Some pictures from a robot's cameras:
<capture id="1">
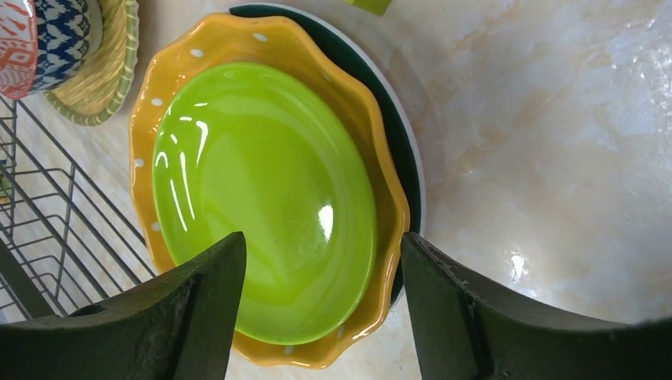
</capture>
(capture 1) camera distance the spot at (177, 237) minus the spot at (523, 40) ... 0.080 m
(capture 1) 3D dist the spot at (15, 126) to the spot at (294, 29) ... 0.441 m
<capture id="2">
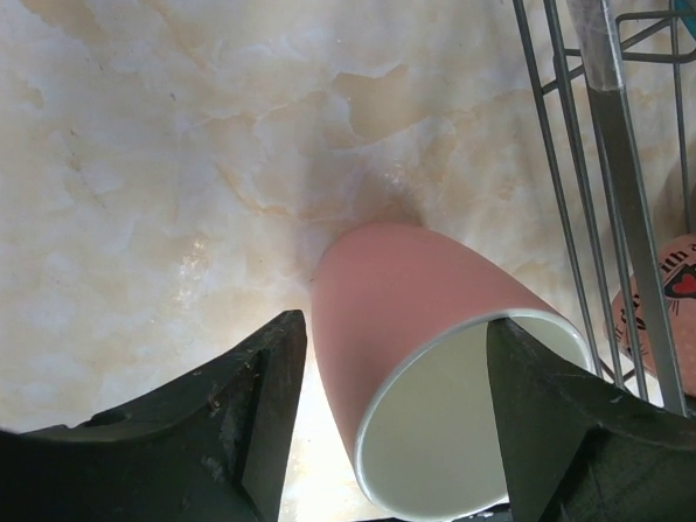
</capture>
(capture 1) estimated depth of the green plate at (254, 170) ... 0.195 m
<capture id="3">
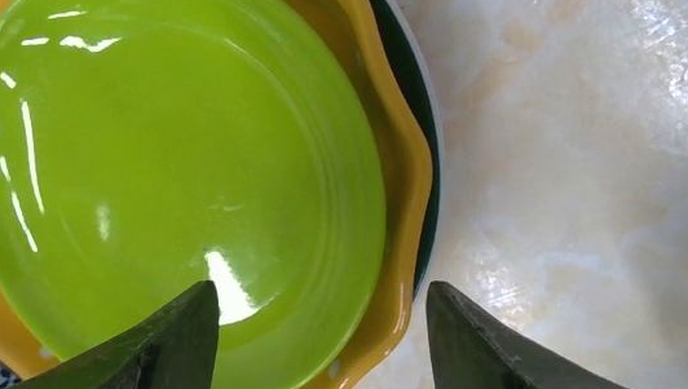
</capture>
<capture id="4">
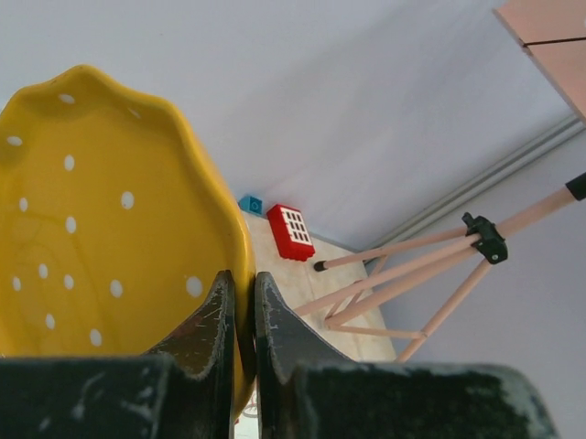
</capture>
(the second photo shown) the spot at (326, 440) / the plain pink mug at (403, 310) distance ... 0.156 m
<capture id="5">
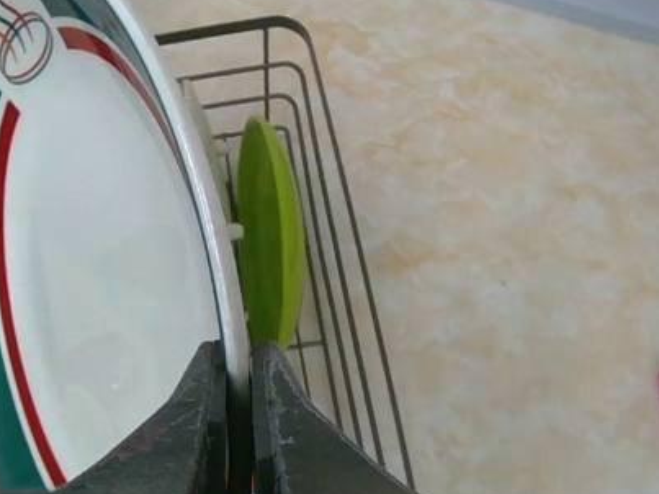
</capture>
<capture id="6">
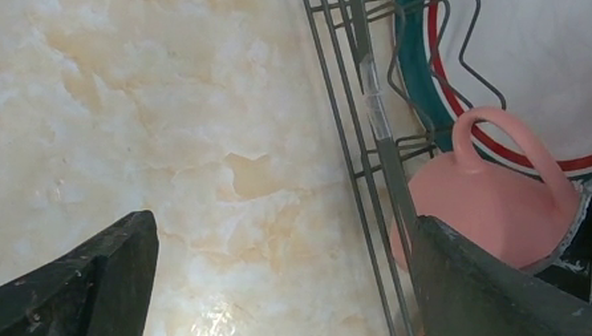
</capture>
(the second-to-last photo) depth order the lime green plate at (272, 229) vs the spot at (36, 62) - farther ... the lime green plate at (272, 229)
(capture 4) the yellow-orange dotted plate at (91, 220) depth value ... 0.179 m
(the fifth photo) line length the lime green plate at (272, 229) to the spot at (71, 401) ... 0.164 m
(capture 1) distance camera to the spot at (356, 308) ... 0.174 m
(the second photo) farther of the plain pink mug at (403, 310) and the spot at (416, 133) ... the spot at (416, 133)
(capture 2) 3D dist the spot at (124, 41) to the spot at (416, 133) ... 0.113 m
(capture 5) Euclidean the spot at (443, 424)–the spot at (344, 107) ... 0.254 m
